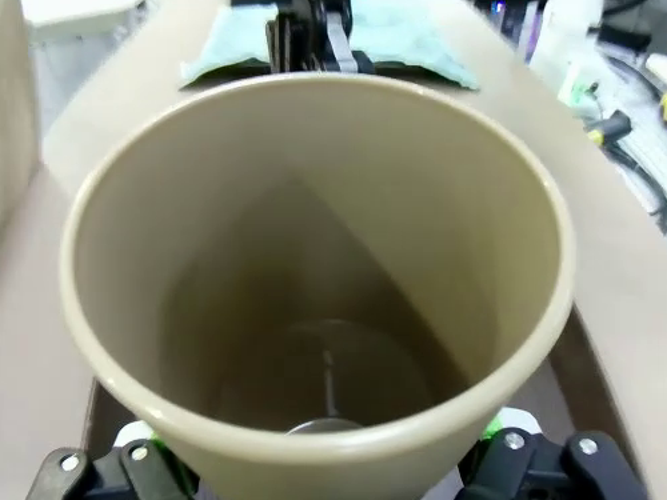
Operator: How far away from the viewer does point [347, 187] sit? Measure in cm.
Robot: 13.4 cm, roughly.
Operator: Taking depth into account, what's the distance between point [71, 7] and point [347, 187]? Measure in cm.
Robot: Around 113.4 cm, point to point.
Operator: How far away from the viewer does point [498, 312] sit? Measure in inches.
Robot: Roughly 4.3 in.
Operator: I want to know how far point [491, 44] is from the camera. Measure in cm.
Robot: Around 68.1 cm.
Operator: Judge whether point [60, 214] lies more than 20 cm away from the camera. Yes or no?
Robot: Yes.
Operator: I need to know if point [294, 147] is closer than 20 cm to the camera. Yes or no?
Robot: Yes.
